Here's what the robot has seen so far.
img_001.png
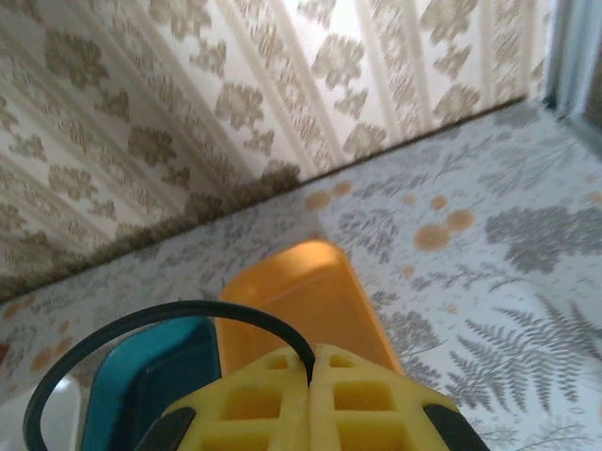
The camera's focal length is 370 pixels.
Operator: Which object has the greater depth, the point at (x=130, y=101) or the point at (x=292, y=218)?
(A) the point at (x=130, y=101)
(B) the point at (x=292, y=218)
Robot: B
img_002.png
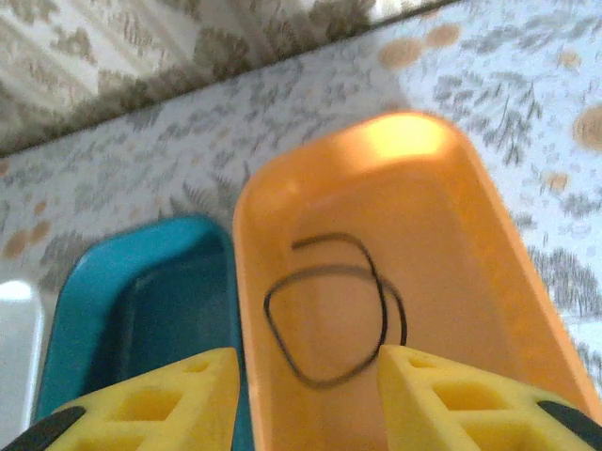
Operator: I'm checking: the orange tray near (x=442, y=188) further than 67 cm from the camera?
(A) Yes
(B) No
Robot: B
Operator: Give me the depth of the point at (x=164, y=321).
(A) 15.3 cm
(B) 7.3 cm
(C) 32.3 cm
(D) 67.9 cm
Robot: C
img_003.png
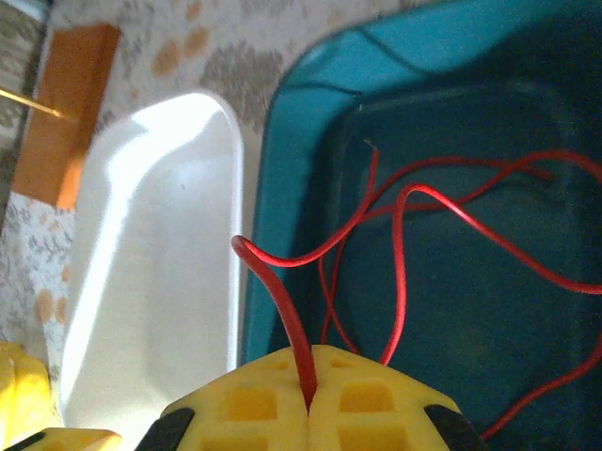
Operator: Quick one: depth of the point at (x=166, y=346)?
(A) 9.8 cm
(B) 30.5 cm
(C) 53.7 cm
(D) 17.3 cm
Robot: B
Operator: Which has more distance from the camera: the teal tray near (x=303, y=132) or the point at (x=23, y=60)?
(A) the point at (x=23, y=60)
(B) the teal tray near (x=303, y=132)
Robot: A
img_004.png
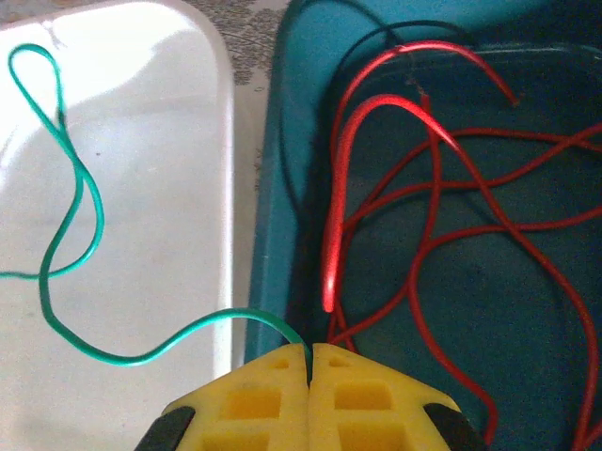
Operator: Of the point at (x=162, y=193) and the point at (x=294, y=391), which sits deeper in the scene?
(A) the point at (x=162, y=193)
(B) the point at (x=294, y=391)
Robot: A
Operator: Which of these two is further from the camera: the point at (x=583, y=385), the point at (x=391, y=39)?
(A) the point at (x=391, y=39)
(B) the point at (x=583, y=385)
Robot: A
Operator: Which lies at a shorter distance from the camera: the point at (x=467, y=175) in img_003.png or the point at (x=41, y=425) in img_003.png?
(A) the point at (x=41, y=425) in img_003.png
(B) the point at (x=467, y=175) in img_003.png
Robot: B
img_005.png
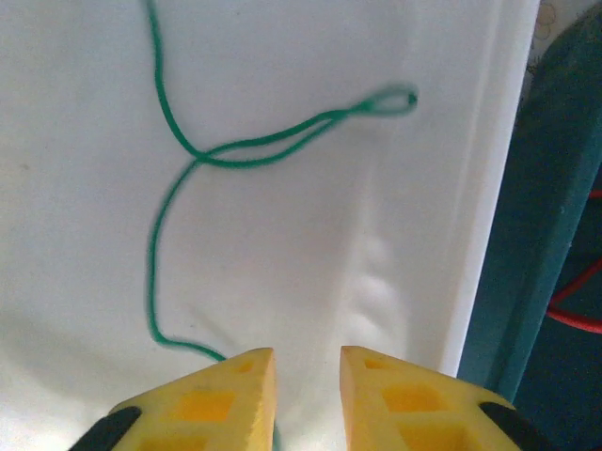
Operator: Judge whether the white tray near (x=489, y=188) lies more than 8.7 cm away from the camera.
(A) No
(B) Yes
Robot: B
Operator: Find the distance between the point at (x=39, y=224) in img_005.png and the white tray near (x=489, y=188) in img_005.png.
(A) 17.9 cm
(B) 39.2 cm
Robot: A
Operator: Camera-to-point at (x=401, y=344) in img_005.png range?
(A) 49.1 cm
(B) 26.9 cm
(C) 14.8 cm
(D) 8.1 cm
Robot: C
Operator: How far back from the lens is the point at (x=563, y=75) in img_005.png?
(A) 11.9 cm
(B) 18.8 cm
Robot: A
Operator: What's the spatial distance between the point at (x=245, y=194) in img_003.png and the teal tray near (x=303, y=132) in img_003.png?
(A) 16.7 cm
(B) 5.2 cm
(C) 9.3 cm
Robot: B
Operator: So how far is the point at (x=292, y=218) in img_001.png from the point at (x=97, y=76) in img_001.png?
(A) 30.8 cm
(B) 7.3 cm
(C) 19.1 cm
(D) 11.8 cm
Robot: A
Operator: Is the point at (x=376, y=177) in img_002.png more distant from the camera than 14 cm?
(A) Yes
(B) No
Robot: A
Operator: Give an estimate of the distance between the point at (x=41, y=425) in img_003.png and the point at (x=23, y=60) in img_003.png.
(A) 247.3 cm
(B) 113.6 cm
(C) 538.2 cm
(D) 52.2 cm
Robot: D
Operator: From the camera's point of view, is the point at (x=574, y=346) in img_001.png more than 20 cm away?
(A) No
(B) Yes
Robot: B
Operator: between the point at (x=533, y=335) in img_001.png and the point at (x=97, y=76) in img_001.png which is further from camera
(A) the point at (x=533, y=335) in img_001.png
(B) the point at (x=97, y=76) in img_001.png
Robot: B
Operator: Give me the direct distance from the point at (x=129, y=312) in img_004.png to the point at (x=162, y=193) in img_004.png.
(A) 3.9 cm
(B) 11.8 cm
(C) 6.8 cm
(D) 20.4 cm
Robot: C
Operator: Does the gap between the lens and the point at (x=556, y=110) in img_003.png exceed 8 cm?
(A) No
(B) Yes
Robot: B
